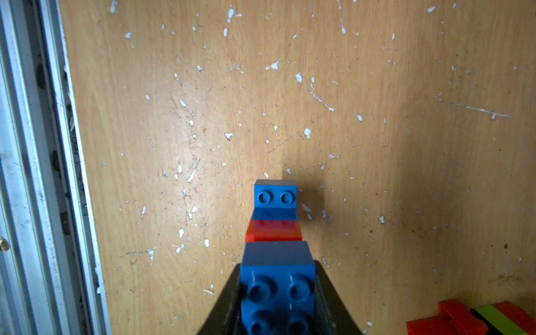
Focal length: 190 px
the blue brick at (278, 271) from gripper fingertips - 0.023 metres
